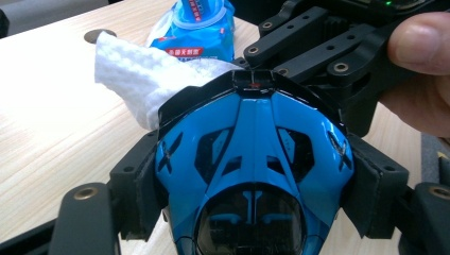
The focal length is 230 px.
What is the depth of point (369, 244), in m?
0.225
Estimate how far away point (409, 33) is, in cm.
8.1
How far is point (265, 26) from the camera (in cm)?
13.0
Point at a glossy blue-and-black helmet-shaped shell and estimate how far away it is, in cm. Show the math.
Location: (254, 159)
Opposite edges: (154, 163), (351, 161)
Size in pixels = √((351 − 154)² + (163 − 161)²) = 197 px
True size ≈ 6.2 cm
Distance from the camera = focal length × true size ÷ size in pixels = 230 × 6.2 ÷ 197 = 7.2 cm
